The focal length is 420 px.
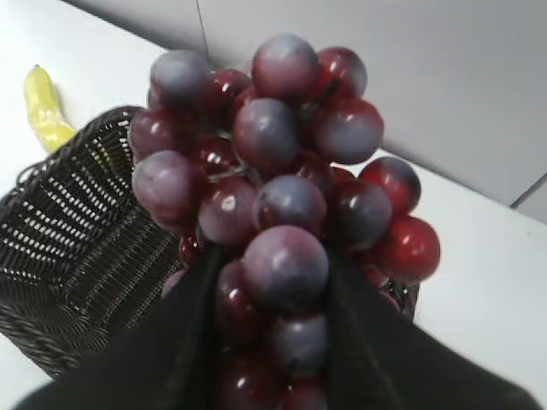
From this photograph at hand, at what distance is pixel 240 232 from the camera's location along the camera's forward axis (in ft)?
0.330

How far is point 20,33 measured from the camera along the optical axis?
59.9 centimetres

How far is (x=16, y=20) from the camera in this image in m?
0.612

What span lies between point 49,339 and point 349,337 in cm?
27.1

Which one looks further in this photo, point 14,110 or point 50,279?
point 14,110

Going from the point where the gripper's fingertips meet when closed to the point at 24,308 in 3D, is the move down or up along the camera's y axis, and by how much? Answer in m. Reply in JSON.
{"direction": "down", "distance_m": 0.063}

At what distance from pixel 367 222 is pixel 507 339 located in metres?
0.363

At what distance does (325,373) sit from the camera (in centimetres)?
10.2

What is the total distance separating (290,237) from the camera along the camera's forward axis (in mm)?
89

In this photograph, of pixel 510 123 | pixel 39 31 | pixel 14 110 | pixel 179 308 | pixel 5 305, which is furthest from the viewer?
pixel 39 31

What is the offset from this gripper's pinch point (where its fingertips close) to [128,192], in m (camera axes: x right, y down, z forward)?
(-0.145, -0.022, 0.297)

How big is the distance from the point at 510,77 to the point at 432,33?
8.2cm

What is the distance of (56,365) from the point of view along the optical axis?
0.267 m

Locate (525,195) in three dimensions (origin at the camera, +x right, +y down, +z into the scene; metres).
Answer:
(0.281, 0.006, 0.476)

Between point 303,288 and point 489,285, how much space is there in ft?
1.291

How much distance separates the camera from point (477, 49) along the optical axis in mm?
389

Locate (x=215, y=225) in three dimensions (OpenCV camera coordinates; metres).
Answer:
(-0.014, 0.009, 0.101)

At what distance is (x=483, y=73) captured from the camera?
404 millimetres

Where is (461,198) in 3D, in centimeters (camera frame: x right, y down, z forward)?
(20.8, 1.0, 47.0)

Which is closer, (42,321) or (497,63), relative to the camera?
(42,321)

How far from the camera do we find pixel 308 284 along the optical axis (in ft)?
0.283

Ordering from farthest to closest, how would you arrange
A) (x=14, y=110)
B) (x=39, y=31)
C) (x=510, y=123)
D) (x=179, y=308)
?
(x=39, y=31)
(x=14, y=110)
(x=510, y=123)
(x=179, y=308)

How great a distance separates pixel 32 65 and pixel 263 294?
609 millimetres

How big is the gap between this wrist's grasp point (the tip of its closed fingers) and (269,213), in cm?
3.1

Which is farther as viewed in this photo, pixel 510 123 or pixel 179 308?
pixel 510 123

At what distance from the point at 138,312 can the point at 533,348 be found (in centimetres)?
35.5

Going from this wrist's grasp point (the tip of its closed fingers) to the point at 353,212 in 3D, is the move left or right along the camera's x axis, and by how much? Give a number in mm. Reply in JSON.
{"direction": "right", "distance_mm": 20}
